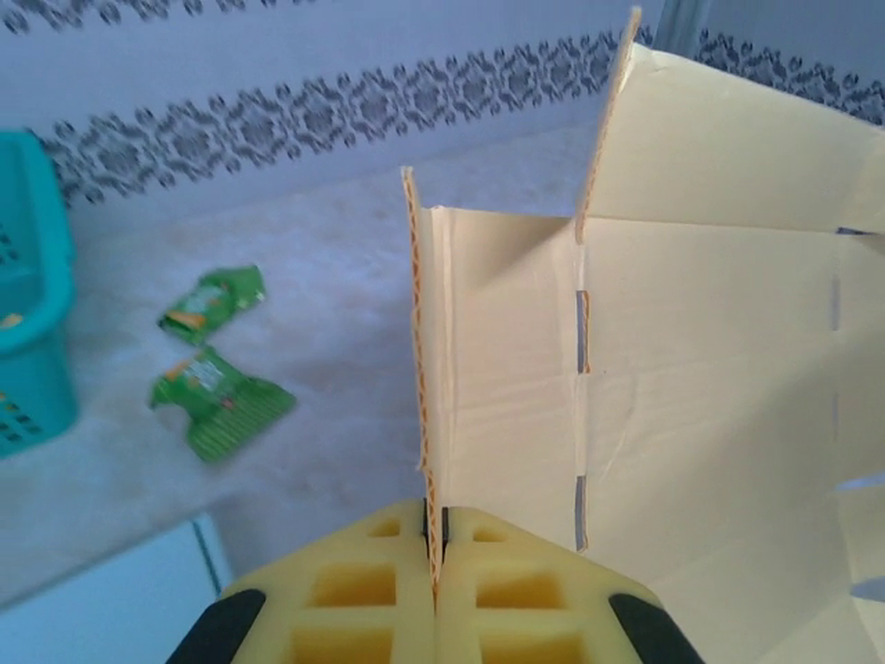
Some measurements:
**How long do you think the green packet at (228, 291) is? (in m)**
0.079 m.

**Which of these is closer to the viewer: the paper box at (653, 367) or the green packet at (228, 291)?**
The paper box.

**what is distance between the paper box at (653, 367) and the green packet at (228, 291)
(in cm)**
34.0 cm.

